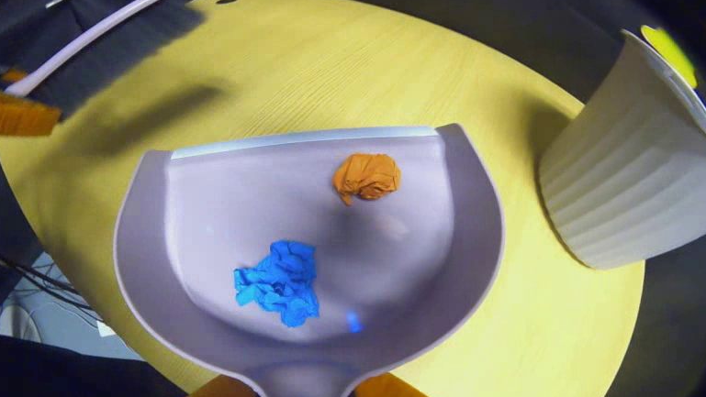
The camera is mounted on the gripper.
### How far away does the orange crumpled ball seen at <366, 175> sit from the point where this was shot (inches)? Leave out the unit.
6

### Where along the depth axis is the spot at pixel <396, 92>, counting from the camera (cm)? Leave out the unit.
25

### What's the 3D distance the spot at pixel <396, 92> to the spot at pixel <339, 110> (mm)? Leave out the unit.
61

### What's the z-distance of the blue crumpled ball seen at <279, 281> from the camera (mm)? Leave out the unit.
145

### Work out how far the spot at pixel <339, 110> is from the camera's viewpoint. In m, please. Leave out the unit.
0.23

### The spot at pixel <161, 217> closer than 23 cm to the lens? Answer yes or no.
yes

